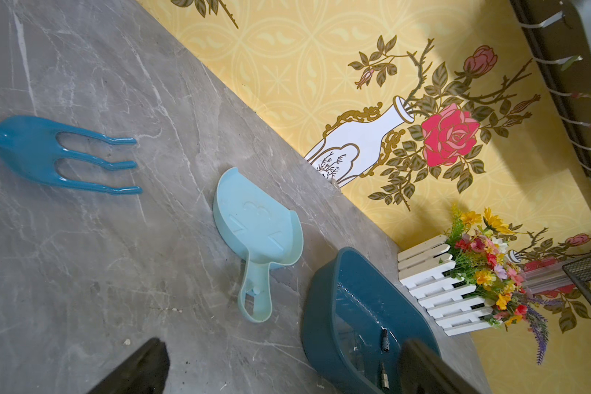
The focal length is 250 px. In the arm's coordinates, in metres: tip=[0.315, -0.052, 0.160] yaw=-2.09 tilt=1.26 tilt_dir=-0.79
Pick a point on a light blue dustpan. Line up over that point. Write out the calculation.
Light blue dustpan: pixel (259, 228)
Going straight down, the gripper lands at: (149, 392)
Gap right in the picture ≈ 0.090 m
Gap up in the picture ≈ 0.186 m
Picture right, in the arm's axes = (cos(yaw), sin(yaw)) = (cos(-2.09), sin(-2.09)) = (-0.496, -0.868)
Picture up, in the arm's axes = (-sin(yaw), cos(yaw)) = (0.868, -0.496)
Move = gap right · picture right + gap up · picture up = 0.090 · (-0.496, -0.868) + 0.186 · (0.868, -0.496) = (0.117, -0.170) m
New position = tip + move = (0.315, -0.052) + (0.117, -0.170) = (0.432, -0.222) m
Distance to move = √(0.117² + (-0.170)²) = 0.206 m
Lined up before moving (within 0.02 m)? 0.206 ≥ 0.02, so no
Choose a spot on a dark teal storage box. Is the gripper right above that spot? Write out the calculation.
Dark teal storage box: pixel (355, 303)
Going straight down, the gripper lands at: (149, 392)
Gap right in the picture ≈ 0.289 m
Gap up in the picture ≈ 0.133 m
Picture right, in the arm's axes = (cos(yaw), sin(yaw)) = (cos(-2.09), sin(-2.09)) = (-0.496, -0.868)
Picture up, in the arm's axes = (-sin(yaw), cos(yaw)) = (0.868, -0.496)
Move = gap right · picture right + gap up · picture up = 0.289 · (-0.496, -0.868) + 0.133 · (0.868, -0.496) = (-0.028, -0.317) m
New position = tip + move = (0.315, -0.052) + (-0.028, -0.317) = (0.287, -0.369) m
Distance to move = √((-0.028)² + (-0.317)²) = 0.318 m
Lined up (within 0.02 m)? 0.318 ≥ 0.02, so no
